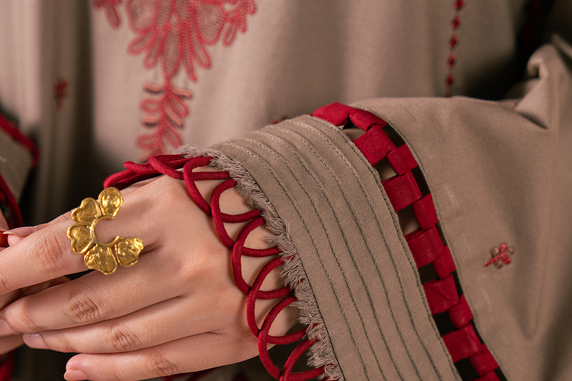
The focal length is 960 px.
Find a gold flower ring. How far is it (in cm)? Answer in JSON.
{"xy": [91, 241], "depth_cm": 35.6}
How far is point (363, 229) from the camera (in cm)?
39.0
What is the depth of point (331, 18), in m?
0.457
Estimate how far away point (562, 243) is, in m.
0.452
